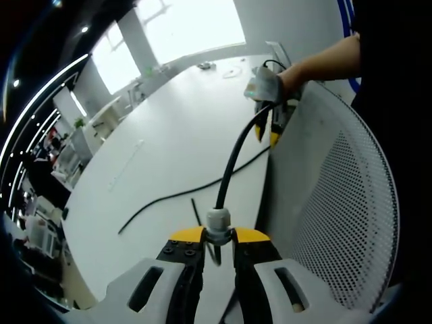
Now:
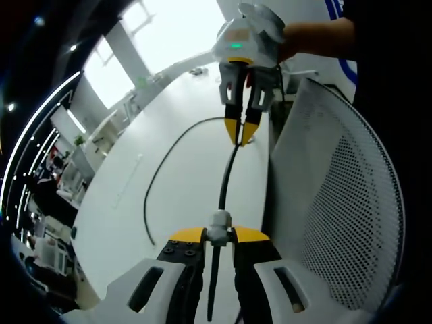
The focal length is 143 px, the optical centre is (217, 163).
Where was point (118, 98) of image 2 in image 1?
[123, 85]
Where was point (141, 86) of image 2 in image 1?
[147, 74]
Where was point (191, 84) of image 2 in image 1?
[198, 77]
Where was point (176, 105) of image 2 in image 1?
[181, 97]
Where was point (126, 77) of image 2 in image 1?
[133, 65]
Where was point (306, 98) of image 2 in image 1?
[311, 101]
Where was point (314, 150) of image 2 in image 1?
[315, 150]
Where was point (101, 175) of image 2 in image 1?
[98, 160]
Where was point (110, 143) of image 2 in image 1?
[109, 129]
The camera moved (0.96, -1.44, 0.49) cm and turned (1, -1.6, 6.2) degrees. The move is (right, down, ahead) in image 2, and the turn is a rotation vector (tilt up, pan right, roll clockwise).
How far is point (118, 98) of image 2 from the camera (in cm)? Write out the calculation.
In image 1: (123, 85)
Lens distortion: too large to triangulate
Depth by eye: about 269.8 cm
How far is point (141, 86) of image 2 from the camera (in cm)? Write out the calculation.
In image 1: (147, 74)
Lens distortion: too large to triangulate
Depth by eye: about 238.5 cm
